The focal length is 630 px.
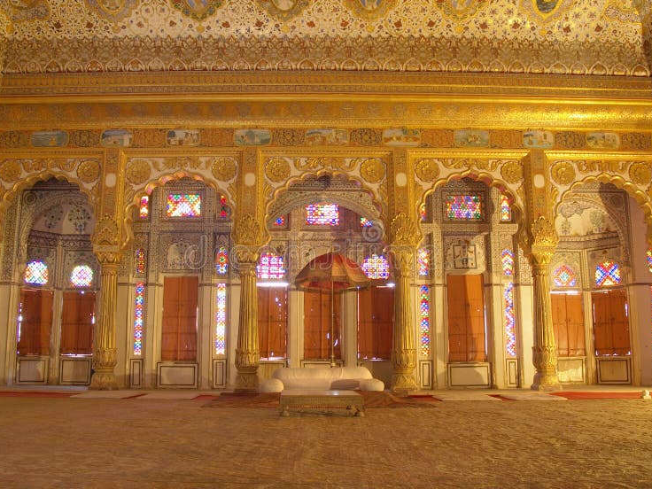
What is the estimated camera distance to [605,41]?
11.6 meters

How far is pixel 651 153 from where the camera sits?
1178 cm

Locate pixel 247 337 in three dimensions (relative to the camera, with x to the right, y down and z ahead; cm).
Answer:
(-138, 165, 1109)

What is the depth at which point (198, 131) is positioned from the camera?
1169cm

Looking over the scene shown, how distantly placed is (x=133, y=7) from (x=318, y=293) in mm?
6880

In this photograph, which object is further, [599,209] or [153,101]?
[599,209]

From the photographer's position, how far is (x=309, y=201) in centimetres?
1396

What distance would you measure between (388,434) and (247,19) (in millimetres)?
8167

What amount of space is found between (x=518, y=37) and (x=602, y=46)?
1.59 m

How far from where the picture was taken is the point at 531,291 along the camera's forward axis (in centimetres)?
1396

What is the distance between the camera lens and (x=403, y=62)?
11386 millimetres

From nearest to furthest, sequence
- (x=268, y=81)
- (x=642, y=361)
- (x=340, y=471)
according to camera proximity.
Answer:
(x=340, y=471) → (x=268, y=81) → (x=642, y=361)

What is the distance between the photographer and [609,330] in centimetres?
1423

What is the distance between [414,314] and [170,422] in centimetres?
817

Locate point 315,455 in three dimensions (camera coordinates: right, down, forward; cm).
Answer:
(-7, 150, 448)

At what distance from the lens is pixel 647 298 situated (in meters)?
13.8

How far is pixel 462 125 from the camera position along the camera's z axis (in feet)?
38.5

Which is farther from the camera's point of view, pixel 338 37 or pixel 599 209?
pixel 599 209

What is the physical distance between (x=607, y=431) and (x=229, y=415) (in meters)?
4.06

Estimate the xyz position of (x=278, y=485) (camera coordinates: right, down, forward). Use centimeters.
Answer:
(-26, 134, 351)

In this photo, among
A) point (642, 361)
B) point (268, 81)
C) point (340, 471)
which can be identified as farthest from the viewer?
point (642, 361)

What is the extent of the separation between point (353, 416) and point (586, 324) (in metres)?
9.20
